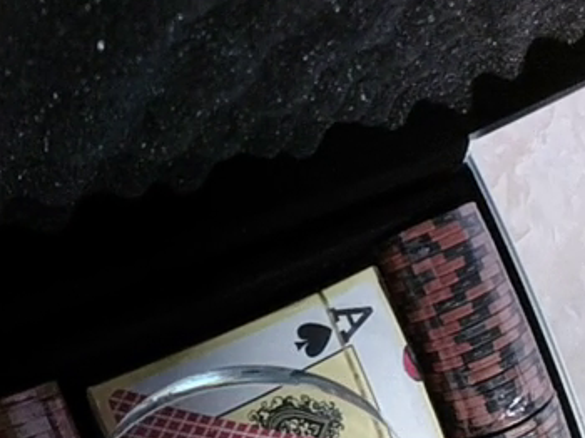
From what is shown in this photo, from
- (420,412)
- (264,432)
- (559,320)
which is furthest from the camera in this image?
(559,320)

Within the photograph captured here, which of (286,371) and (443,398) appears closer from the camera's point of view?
(286,371)

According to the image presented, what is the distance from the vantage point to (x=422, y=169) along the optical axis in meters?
0.179

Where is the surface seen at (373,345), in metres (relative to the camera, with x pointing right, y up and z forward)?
(0.024, -0.036, 0.168)

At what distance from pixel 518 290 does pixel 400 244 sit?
53 millimetres

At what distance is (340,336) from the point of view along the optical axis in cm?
16.3

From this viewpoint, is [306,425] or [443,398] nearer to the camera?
[306,425]

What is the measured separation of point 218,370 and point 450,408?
0.076 metres

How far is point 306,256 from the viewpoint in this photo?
152 mm

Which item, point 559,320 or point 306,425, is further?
point 559,320

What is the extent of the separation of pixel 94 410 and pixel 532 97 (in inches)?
5.97

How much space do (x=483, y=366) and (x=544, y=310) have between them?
0.095m

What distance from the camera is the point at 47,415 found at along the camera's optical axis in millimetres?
113

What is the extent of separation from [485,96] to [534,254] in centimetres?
10.4

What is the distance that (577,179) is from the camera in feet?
0.943

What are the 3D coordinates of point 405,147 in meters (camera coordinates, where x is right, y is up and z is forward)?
(0.034, 0.021, 0.175)

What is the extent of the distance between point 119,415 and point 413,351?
88 millimetres

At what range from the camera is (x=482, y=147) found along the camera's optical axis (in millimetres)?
258

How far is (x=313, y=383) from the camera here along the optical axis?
15.6 centimetres

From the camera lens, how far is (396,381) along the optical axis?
16.8 cm

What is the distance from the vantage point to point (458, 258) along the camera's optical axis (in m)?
0.171

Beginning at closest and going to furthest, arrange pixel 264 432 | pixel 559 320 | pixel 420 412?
pixel 264 432 → pixel 420 412 → pixel 559 320

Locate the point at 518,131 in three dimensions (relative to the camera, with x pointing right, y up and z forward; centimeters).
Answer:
(11.2, 4.2, 27.5)
